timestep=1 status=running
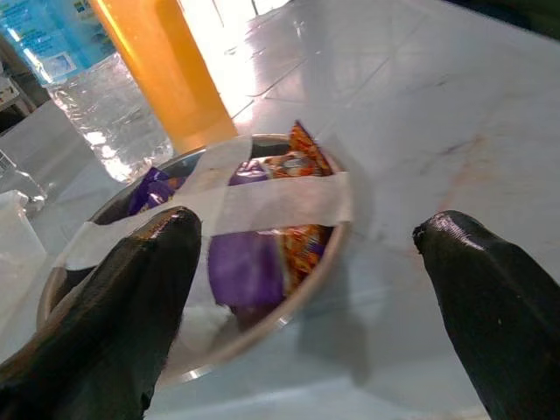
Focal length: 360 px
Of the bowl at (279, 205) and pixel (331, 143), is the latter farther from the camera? Yes.
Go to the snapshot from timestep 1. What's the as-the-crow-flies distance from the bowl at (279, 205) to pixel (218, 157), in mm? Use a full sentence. The distance from the bowl at (279, 205) to pixel (218, 157) is 77mm.
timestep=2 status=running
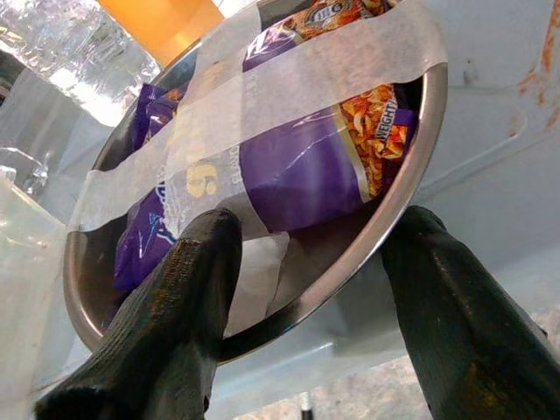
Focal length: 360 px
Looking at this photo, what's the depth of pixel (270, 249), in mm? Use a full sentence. Relative to the camera, pixel (270, 249) sits at a depth of 108mm.
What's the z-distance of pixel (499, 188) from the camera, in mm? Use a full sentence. Pixel (499, 188) has a depth from the camera of 96mm.
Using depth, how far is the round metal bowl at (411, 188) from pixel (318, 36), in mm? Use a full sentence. As the crow flies, the round metal bowl at (411, 188) to pixel (318, 36) is 68mm.
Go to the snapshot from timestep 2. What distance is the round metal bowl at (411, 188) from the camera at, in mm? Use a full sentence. The range from the camera to the round metal bowl at (411, 188) is 79mm.
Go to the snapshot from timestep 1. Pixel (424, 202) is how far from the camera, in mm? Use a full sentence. The image puts pixel (424, 202) at a depth of 176mm.
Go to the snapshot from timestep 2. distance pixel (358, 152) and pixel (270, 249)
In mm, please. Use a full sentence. From pixel (358, 152) to pixel (270, 249) it is 39mm.
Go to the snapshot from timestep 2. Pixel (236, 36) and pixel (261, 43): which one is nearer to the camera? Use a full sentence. Of pixel (236, 36) and pixel (261, 43), the camera is closer to pixel (261, 43).
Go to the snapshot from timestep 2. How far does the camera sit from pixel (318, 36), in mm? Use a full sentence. Relative to the camera, pixel (318, 36) sits at a depth of 119mm.
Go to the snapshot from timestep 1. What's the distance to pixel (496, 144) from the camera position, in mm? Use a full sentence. Seen from the camera, pixel (496, 144) lies at a depth of 190mm.
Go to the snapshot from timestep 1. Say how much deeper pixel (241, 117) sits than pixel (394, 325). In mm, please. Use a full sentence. Pixel (241, 117) is farther from the camera than pixel (394, 325) by 209mm.
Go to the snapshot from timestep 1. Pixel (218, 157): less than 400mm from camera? Yes.
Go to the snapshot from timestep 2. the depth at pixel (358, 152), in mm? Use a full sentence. The distance between the camera and pixel (358, 152) comes out to 92mm.
